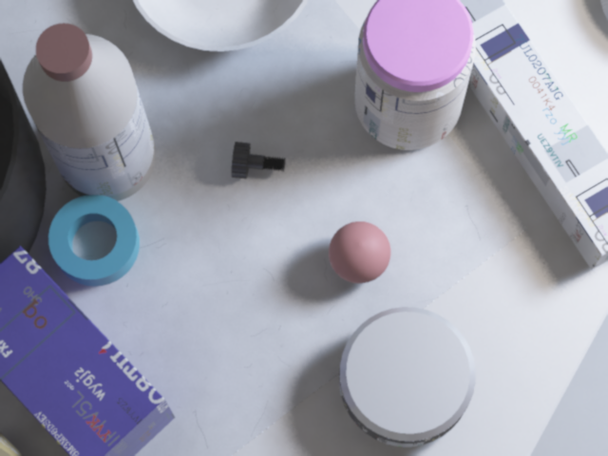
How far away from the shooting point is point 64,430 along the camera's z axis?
93.2 cm

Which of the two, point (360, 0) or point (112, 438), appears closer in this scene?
point (112, 438)

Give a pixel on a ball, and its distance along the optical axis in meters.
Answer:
[359, 252], 0.994 meters

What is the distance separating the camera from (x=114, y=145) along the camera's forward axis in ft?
3.115

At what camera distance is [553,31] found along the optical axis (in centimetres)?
107.7

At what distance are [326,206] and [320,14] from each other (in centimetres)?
13.8

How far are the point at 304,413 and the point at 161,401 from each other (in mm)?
112

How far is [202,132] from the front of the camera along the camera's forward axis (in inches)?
41.67

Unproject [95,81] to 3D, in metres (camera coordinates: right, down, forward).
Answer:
(-0.119, -0.084, 0.896)

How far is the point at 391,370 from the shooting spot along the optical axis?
3.208 feet

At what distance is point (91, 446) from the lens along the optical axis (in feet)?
3.050

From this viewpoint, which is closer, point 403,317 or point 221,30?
point 403,317

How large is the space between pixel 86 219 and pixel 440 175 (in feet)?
0.776

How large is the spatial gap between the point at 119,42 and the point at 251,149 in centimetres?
12.0

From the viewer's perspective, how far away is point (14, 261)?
0.961m

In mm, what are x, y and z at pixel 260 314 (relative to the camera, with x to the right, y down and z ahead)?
(-28, 57, 1024)

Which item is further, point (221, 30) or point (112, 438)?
point (221, 30)

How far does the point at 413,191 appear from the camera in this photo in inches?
41.18
